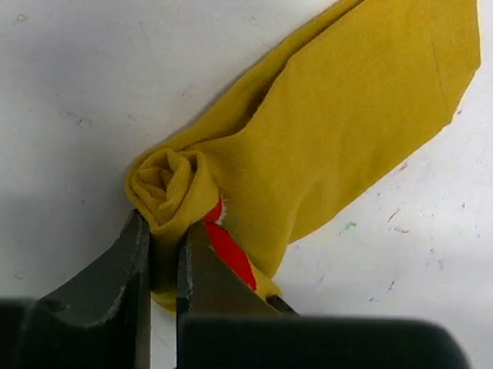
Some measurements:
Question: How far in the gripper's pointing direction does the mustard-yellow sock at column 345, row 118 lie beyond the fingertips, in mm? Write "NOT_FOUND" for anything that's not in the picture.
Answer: 51

